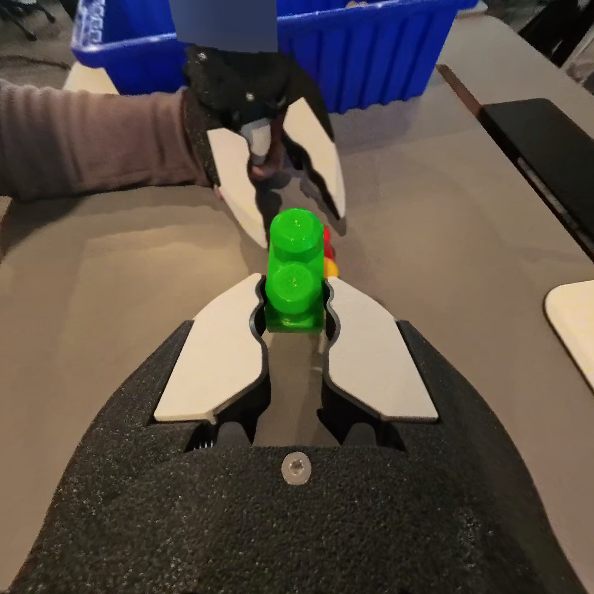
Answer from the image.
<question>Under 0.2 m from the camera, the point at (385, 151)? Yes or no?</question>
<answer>No.</answer>
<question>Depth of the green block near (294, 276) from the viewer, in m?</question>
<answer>Around 0.113 m.</answer>
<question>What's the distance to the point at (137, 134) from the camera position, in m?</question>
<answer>Around 0.246 m.</answer>
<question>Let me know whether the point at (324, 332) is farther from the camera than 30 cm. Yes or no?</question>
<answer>No.</answer>
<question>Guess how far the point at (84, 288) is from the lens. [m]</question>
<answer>Around 0.233 m.</answer>
